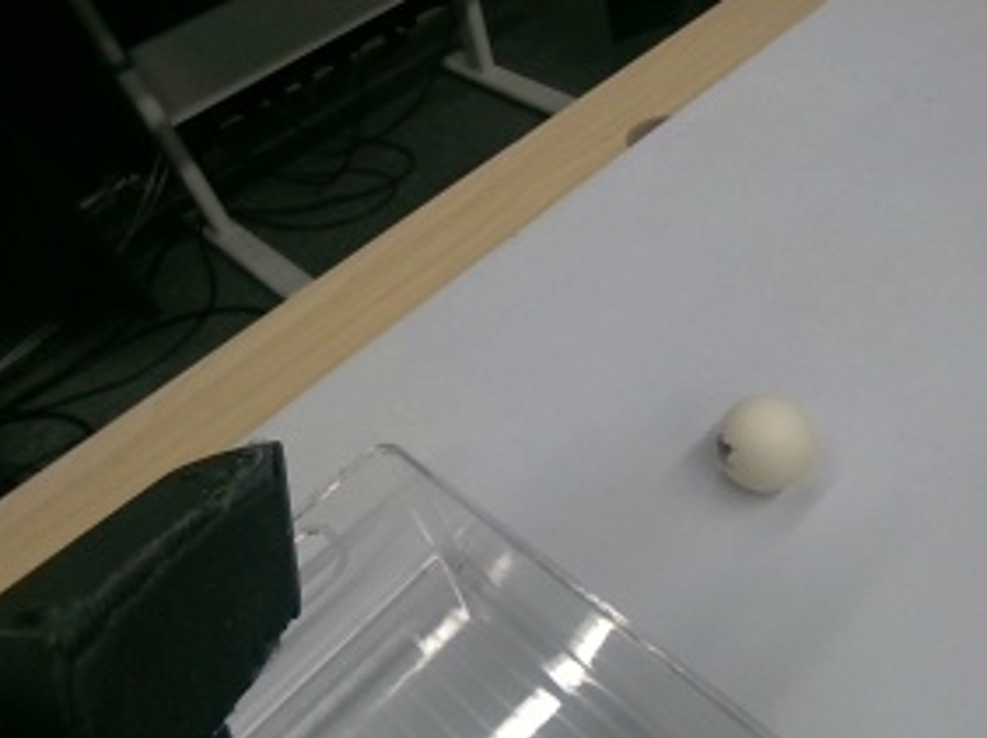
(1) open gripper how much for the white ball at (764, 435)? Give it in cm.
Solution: Best guess: 3.9 cm.
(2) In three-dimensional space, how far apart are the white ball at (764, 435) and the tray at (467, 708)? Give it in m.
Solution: It comes to 0.157 m.
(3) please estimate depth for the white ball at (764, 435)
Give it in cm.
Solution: I'd estimate 30.5 cm.
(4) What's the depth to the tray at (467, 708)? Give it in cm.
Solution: The tray at (467, 708) sits about 29.1 cm away.
